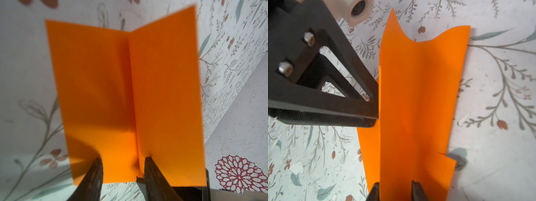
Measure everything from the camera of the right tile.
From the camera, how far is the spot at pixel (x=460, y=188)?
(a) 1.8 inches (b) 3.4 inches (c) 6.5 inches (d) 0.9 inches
b
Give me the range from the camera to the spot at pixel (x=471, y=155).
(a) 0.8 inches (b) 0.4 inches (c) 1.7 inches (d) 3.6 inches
d
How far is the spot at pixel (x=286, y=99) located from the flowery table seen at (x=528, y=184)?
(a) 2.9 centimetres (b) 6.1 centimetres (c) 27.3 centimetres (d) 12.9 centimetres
d
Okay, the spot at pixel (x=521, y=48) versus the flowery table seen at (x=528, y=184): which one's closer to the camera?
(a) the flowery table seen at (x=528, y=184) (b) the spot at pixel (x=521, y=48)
a
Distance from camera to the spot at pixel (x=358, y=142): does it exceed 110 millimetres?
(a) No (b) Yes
b
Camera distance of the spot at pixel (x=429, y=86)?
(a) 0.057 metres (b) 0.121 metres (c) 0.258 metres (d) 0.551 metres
b
